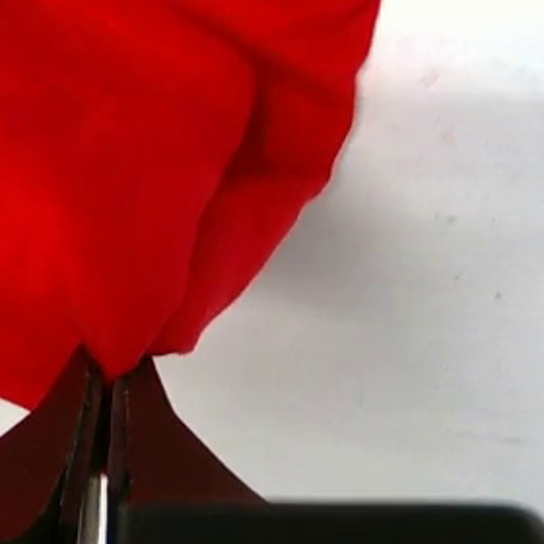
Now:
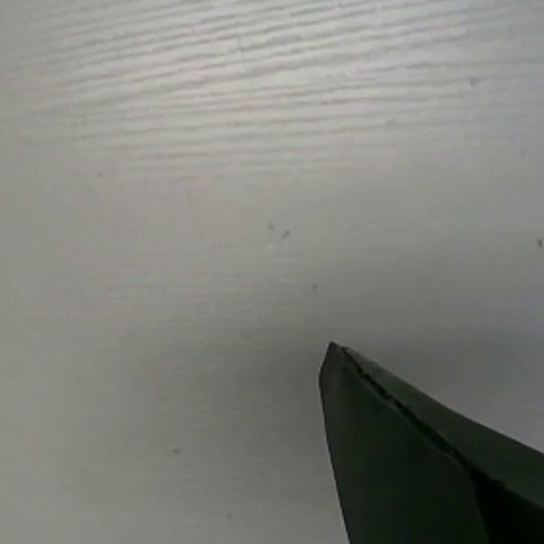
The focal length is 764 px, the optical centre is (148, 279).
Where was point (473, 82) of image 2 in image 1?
out of view
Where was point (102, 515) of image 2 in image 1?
[341, 283]
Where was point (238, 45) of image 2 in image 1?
out of view
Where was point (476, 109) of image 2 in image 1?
out of view
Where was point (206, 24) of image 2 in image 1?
out of view
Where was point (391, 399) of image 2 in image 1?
on the gripper
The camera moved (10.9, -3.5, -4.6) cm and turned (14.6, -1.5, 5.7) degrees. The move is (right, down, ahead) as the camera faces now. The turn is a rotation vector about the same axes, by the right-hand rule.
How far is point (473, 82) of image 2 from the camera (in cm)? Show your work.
Same point in image 1: out of view, so can't triangulate
Depth ≈ 27.1 cm
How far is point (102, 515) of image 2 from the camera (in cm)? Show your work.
Same point in image 1: (341, 283)
Lens distortion: small
Corrected for the turn = (341, 283) rotated by (-14.6, 1.5, -5.7) degrees = (378, 461)
Shift in x = 378 - 102 = 276 px
Pixels from centre = 378 - 148 = 230 px
Depth = (focal length · move right - pixels from centre · move ahead) / shift = (764 · 10.9 - 230 · (-4.6)) / 276 = (8327.6 - (-1058)) / 276 = 9385.6 / 276 = 34.0 cm
